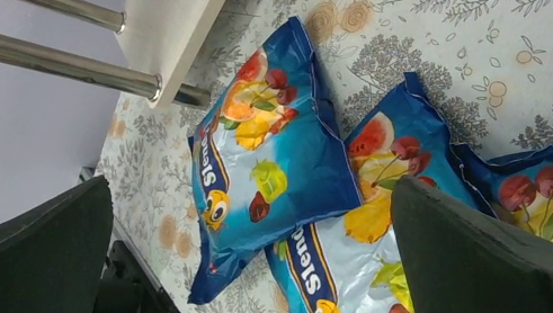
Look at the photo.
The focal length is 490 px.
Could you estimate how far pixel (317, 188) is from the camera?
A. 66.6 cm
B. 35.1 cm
B. 35.1 cm
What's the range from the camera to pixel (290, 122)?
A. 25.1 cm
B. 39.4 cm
B. 39.4 cm
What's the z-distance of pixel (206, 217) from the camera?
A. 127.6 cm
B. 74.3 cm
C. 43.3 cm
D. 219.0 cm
C. 43.3 cm
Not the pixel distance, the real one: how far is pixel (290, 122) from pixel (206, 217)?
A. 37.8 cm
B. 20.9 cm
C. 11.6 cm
C. 11.6 cm
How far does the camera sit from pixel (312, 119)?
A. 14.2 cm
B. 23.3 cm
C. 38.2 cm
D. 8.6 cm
C. 38.2 cm
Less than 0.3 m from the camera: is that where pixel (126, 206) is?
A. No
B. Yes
A. No
